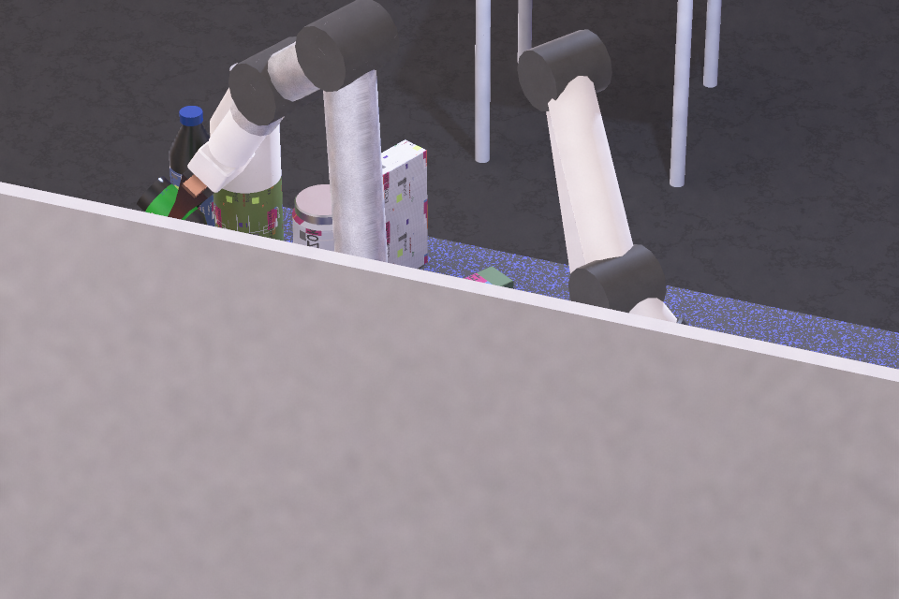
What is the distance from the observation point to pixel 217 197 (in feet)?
13.10

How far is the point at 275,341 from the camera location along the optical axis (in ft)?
10.79

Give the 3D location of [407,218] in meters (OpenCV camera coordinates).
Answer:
(-0.054, -0.104, 4.044)

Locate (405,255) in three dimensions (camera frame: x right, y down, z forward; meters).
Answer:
(-0.058, -0.056, 4.071)

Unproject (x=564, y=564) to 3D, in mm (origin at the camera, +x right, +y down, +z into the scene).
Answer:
(121, 280, 3315)

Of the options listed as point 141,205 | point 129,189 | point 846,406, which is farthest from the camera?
point 129,189

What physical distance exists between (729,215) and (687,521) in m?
2.71

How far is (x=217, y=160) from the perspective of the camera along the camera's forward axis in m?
3.83

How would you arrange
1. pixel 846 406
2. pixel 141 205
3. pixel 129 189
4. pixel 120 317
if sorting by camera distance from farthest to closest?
pixel 129 189, pixel 141 205, pixel 120 317, pixel 846 406

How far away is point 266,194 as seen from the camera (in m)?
3.98

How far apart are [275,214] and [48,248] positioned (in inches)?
27.91

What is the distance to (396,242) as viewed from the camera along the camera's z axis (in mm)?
4046

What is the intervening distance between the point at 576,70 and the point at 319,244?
22.05 inches

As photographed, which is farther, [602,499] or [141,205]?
[141,205]

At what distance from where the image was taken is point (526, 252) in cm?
579.3

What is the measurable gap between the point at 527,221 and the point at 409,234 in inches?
72.03

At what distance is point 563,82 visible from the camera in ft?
11.56

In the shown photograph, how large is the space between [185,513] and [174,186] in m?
0.61

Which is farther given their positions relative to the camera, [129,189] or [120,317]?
[129,189]

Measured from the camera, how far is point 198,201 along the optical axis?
12.688 feet

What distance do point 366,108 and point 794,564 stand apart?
30.11 inches

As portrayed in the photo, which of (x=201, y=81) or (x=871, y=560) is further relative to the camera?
(x=201, y=81)

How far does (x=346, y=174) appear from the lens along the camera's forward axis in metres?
3.63
